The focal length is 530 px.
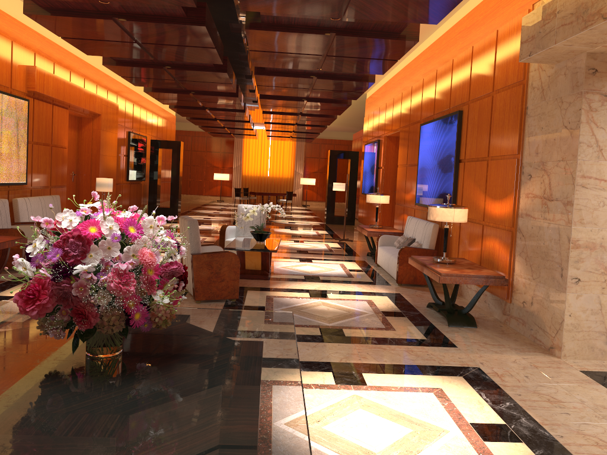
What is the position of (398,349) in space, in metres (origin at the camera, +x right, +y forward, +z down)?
(0.86, 4.75, 1.30)

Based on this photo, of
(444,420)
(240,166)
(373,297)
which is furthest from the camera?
(240,166)

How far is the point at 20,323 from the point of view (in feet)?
8.11

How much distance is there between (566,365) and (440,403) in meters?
1.63

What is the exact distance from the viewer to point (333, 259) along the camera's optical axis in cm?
989

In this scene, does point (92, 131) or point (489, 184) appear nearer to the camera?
point (489, 184)

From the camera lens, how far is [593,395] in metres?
3.92

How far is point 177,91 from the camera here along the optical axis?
39.6 feet

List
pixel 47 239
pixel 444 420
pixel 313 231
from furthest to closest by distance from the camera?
1. pixel 313 231
2. pixel 444 420
3. pixel 47 239

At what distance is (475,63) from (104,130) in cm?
900

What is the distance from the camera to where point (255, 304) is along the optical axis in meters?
6.14

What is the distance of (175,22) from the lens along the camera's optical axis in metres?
6.38

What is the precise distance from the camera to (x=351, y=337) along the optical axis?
5031 millimetres

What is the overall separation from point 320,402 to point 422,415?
2.20 ft

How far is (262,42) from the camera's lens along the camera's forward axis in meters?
7.01

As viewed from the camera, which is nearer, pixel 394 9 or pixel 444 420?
pixel 444 420

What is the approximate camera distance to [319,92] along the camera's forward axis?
35.6ft

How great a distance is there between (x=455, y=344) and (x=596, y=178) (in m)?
1.97

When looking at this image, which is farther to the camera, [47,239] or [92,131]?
[92,131]

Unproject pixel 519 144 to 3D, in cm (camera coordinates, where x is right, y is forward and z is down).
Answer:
(234, 570, -67)

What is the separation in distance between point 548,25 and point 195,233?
411 centimetres

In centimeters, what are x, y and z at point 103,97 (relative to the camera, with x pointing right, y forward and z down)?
(-474, 1244, -258)

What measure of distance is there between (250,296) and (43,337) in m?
4.29
